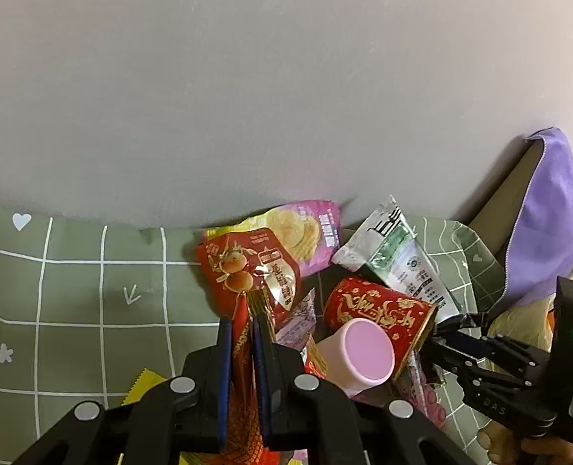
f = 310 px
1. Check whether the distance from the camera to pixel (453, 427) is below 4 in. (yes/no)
No.
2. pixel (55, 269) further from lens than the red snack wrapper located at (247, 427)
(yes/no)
Yes.
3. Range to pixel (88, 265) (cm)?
19.6 cm.
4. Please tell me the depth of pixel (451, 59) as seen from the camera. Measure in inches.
8.1 in.
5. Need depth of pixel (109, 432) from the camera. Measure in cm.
5.6 cm.
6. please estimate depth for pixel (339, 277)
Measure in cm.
30.2 cm.
